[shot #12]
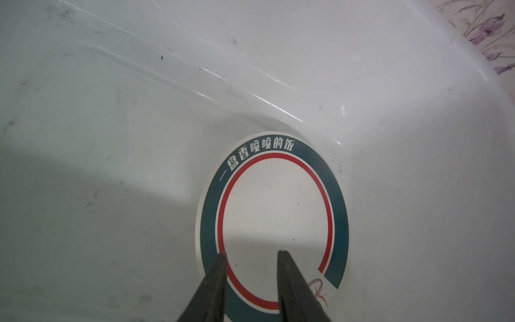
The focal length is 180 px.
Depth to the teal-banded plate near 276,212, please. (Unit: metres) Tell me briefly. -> 0.197 m from the camera.
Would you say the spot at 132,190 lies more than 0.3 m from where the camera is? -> no
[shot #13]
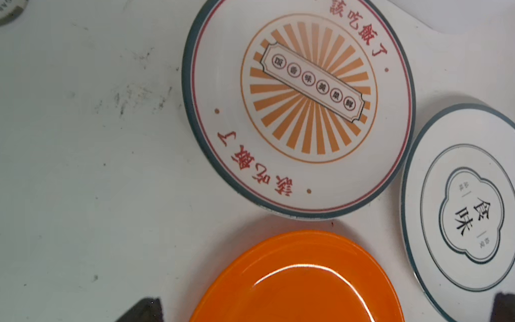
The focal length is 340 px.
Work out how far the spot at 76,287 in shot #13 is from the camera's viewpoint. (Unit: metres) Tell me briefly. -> 0.219 m.
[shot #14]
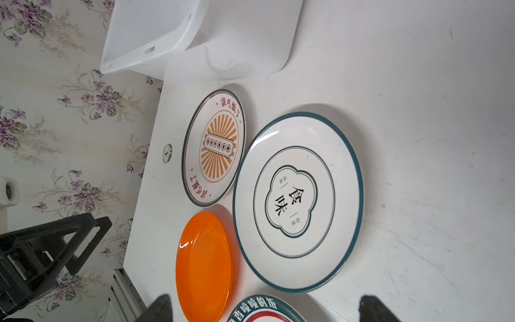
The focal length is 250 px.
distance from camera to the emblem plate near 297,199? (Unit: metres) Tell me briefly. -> 0.282 m, roughly.
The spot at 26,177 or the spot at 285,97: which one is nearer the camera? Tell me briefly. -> The spot at 285,97, it seems.
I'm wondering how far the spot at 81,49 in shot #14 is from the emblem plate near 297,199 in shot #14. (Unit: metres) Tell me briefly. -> About 0.627 m apart.
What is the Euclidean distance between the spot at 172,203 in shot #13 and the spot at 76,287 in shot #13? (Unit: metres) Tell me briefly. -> Approximately 0.061 m.
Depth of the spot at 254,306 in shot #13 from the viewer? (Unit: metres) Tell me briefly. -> Depth: 0.226 m.
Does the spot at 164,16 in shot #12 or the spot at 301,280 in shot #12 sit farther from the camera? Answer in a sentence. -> The spot at 164,16 in shot #12 is further.
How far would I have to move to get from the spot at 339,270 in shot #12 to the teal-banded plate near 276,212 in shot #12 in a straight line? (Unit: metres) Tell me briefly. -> Just about 0.099 m.
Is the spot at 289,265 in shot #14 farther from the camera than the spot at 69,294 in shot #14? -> no
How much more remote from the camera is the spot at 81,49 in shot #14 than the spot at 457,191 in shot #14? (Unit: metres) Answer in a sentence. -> Depth difference is 0.421 m.
